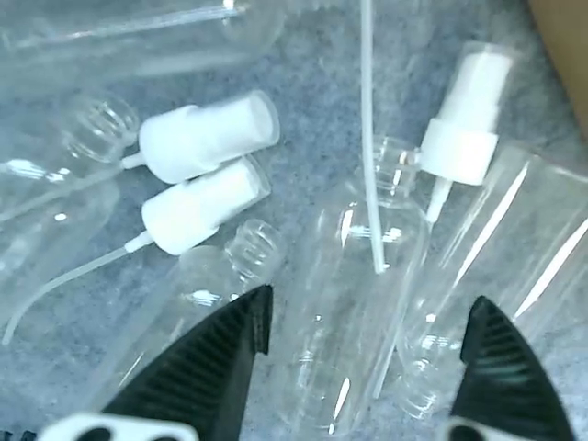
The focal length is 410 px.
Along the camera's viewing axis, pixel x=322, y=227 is 16.2 cm out.
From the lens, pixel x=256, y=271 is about 17.0 cm away.
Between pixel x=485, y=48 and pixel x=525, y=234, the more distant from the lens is pixel x=525, y=234.
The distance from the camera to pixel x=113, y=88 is 14.4 cm.
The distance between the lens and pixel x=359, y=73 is 14.0 cm.
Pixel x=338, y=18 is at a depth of 13.3 cm.
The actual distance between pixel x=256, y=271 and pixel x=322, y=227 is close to 3.4 cm.
